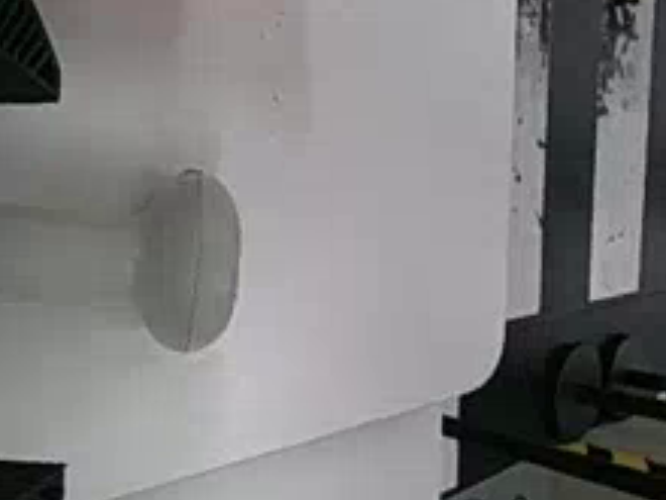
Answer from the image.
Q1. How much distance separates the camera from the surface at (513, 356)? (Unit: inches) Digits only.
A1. 76.6

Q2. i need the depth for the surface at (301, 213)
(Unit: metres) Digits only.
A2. 0.344

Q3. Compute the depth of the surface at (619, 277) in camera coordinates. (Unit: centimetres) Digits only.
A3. 240.4

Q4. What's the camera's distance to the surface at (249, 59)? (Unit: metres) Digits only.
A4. 0.316

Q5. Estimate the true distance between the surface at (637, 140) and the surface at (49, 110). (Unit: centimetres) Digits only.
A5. 250.8

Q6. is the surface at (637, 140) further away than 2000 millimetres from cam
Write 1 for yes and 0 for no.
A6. 1

